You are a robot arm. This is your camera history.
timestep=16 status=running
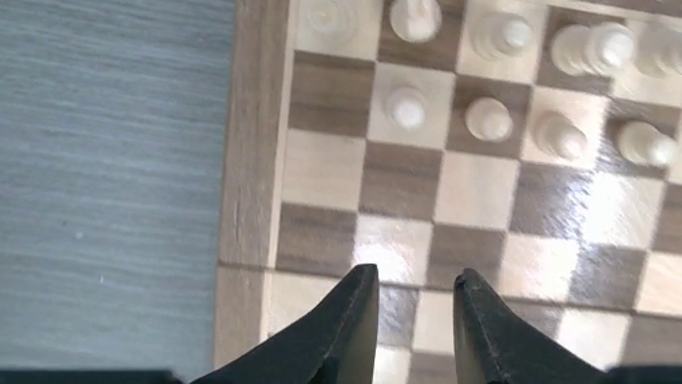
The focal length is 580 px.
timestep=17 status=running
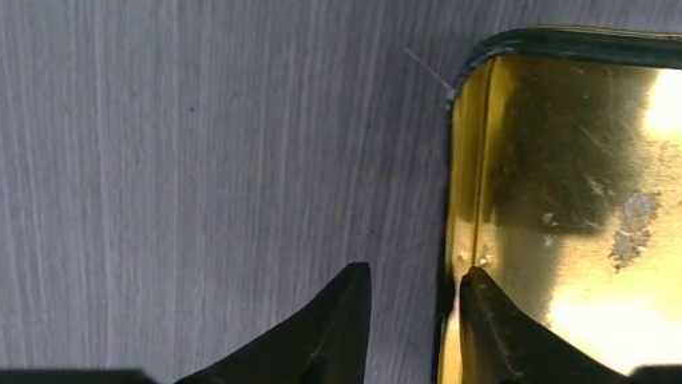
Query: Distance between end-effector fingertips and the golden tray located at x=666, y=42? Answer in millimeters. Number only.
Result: 86
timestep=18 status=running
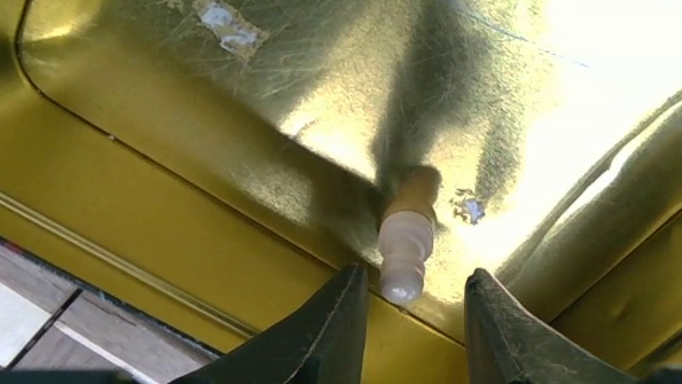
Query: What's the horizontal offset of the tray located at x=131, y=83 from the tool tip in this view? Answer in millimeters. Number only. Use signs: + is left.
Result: 74
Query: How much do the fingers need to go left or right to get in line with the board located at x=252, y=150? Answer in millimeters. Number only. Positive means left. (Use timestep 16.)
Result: 64
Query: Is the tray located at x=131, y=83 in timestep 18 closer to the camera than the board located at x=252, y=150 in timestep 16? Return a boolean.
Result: True
